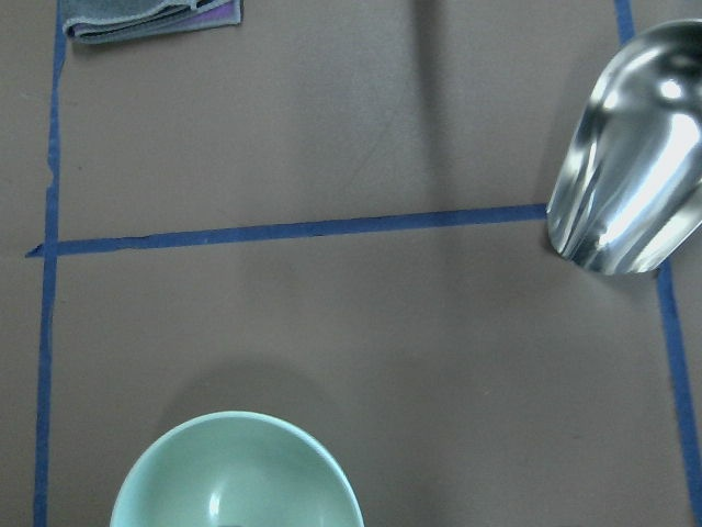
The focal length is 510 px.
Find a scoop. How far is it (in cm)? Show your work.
Location: (625, 203)
Edge pixels: (624, 46), (624, 272)
Size in the image = 272 - 46 = 226 px
Actual size ≈ 13.5 cm
Distance from the camera = focal length · actual size / size in the image = 510 · 13.5 / 226 = 30.5 cm
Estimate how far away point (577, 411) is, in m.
0.305
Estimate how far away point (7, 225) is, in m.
0.364
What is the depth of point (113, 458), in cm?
33.2
